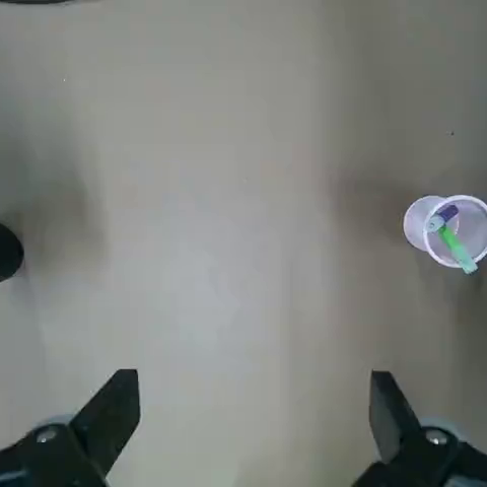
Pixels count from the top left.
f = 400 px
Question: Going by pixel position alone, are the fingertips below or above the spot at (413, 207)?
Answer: below

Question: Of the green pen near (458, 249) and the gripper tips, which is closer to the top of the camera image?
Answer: the green pen near (458, 249)

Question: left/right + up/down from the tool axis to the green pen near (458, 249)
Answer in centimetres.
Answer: right 22.8 cm, up 0.8 cm

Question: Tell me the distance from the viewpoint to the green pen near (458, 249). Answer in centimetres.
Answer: 49.0 cm

